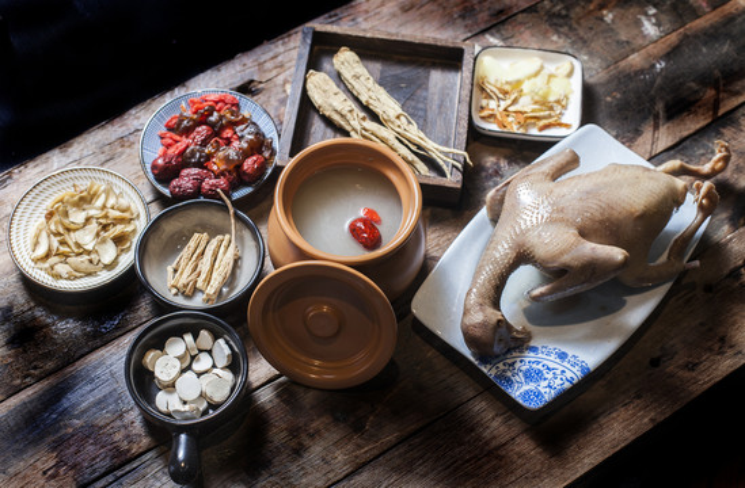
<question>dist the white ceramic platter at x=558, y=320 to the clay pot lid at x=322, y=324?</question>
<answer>0.23 m</answer>
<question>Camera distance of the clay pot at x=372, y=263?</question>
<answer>0.92 m</answer>
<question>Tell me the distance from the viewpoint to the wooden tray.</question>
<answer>1.13 m</answer>
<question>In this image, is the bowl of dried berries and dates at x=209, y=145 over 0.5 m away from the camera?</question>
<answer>yes</answer>
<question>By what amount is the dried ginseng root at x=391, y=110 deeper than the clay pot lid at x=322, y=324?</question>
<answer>0.14 m</answer>
